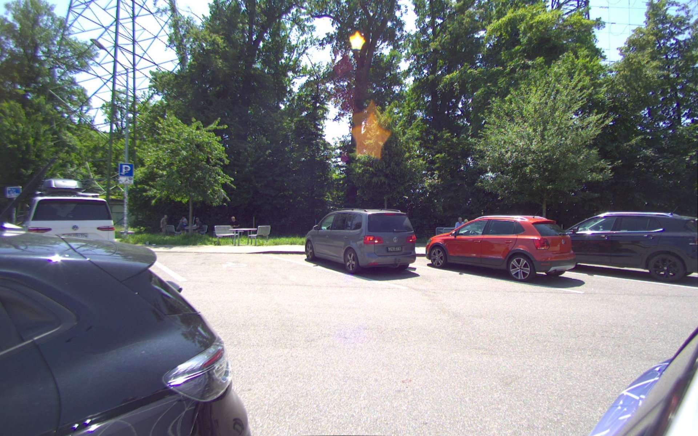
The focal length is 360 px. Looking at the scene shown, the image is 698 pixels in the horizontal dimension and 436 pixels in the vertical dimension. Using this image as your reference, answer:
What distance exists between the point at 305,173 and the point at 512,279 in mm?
24349

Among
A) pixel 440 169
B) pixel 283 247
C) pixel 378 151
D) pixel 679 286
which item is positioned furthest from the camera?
pixel 440 169

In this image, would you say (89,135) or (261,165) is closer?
(261,165)

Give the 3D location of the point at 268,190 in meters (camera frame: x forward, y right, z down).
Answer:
(26.72, -5.59, -1.68)

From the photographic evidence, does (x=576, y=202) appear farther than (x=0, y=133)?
No

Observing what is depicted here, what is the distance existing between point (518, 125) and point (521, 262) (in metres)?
11.7

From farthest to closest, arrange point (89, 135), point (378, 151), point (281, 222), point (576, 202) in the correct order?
1. point (89, 135)
2. point (281, 222)
3. point (576, 202)
4. point (378, 151)

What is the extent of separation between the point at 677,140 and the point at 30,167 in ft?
133

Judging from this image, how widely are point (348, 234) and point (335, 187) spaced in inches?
699

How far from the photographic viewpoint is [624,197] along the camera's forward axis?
2334 cm

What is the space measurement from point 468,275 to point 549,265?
5.65 ft

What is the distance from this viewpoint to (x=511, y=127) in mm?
17551

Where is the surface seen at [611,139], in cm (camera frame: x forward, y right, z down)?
(2125, 1574, -421)

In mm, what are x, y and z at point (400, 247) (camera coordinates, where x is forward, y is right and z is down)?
(9045, 1405, 825)

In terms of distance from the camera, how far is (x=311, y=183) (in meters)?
27.6

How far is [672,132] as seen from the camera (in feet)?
63.7

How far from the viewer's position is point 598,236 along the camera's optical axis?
9.45 m

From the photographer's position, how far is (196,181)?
1835 cm

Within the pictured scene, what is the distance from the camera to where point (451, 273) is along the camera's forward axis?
360 inches

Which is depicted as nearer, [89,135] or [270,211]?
[270,211]

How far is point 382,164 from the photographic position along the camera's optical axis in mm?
17565

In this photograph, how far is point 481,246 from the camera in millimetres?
9149

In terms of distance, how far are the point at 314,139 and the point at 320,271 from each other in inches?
765
